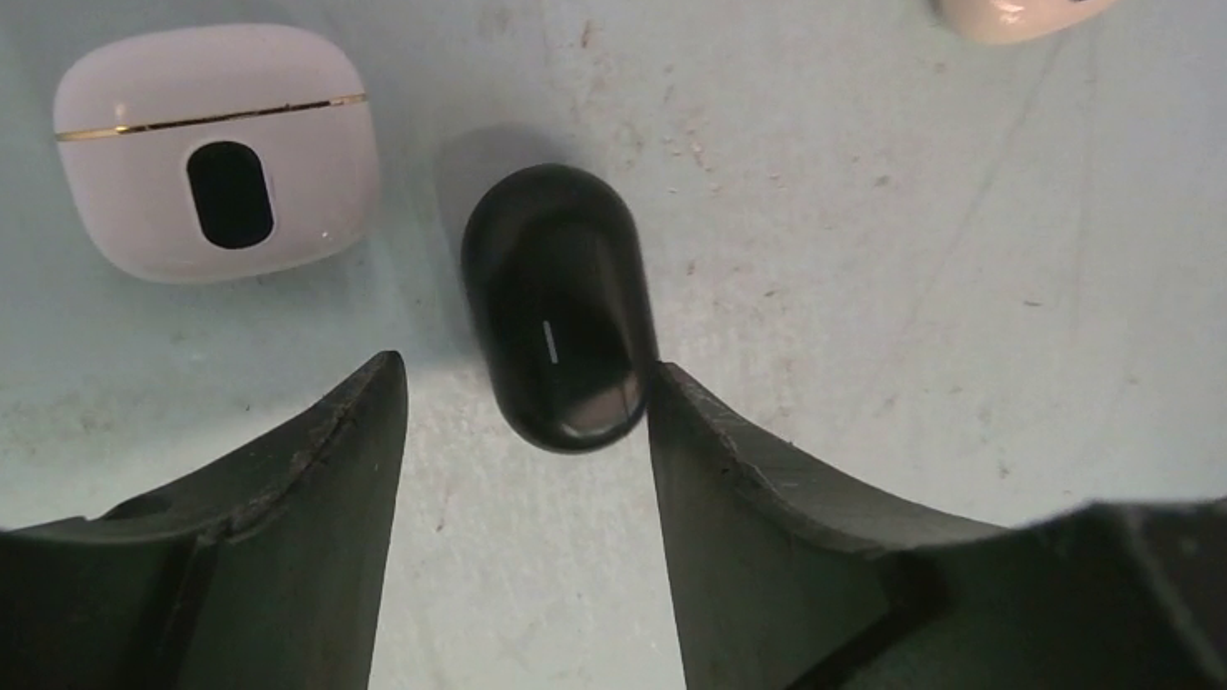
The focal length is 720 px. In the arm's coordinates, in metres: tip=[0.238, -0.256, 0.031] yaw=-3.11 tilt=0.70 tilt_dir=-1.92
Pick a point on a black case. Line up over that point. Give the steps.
Black case: at (557, 308)
Spot straight below the gripper: (517, 372)
Offset right in the picture ~ 0.008 m
Offset up in the picture ~ 0.014 m
Picture right, in the arm's axes = (cos(yaw), sin(yaw)) = (cos(-3.11), sin(-3.11)) = (-1.000, -0.032)
Picture up, in the arm's axes = (-sin(yaw), cos(yaw)) = (0.032, -1.000)
Move = offset right * picture right + offset up * picture up = 0.008 * (-1.000, -0.032) + 0.014 * (0.032, -1.000) = (-0.008, -0.014) m
Goal = tip + move = (0.238, -0.256) + (-0.008, -0.014) = (0.230, -0.270) m
Length of the move = sqrt((-0.008)**2 + (-0.014)**2) = 0.016 m
Lined up already (within 0.02 m)? 0.016 < 0.02, so yes
